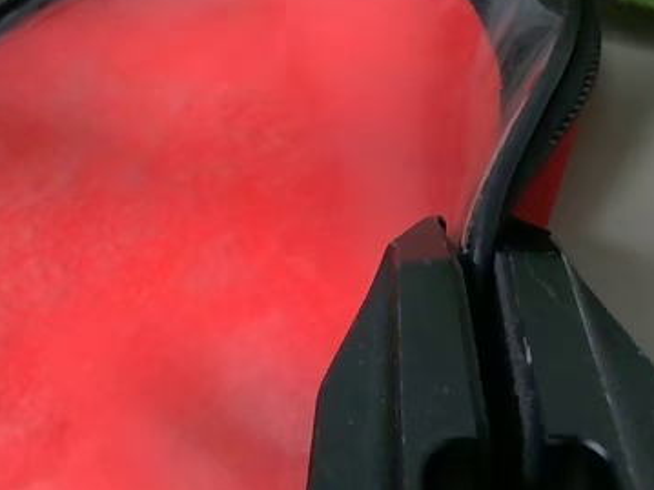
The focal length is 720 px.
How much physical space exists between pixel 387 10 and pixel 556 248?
0.263 feet

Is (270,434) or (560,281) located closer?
(560,281)

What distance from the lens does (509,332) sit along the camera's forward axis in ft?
0.225

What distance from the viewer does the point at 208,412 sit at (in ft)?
0.372

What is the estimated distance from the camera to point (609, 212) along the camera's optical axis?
0.119 m

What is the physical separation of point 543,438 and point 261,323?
0.066 metres

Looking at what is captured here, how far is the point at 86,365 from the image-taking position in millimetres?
129

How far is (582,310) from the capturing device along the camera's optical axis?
0.228ft

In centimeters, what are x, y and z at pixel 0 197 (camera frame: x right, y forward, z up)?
(-7.2, 16.7, 1.1)

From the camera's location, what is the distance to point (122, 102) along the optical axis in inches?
6.48

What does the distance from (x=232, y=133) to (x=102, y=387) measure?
5.2 centimetres

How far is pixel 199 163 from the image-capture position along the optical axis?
0.143 metres

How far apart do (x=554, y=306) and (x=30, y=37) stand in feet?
0.584

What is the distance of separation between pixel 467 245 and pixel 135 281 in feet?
0.243

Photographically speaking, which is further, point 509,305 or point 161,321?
point 161,321

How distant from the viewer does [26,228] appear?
0.157 meters

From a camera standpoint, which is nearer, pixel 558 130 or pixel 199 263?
pixel 558 130

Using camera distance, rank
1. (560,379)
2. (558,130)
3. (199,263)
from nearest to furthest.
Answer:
1. (560,379)
2. (558,130)
3. (199,263)

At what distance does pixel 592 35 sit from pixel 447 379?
0.218ft

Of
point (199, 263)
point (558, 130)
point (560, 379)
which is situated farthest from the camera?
point (199, 263)

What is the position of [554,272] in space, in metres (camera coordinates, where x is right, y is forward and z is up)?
(0.024, 0.074, -0.003)

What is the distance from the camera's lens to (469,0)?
0.129m

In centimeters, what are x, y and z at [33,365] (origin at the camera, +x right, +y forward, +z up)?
(-5.2, 13.6, -2.1)
